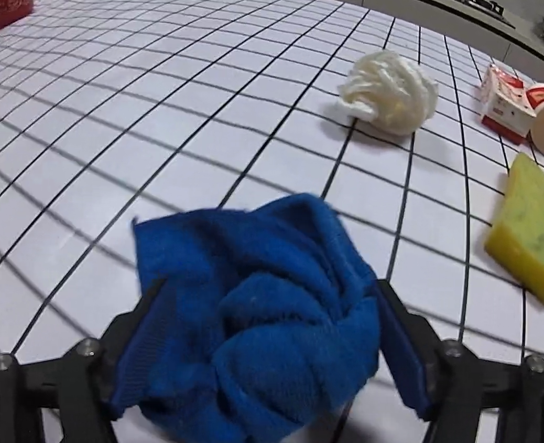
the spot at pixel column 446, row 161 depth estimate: 20.5 centimeters
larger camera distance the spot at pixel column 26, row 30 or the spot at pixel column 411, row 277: the spot at pixel column 26, row 30
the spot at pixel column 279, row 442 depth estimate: 9.9 centimeters
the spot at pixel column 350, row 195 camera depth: 17.6 centimeters
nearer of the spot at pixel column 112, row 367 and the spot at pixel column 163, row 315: the spot at pixel column 112, row 367
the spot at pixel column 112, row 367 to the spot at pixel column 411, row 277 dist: 13.5 centimeters
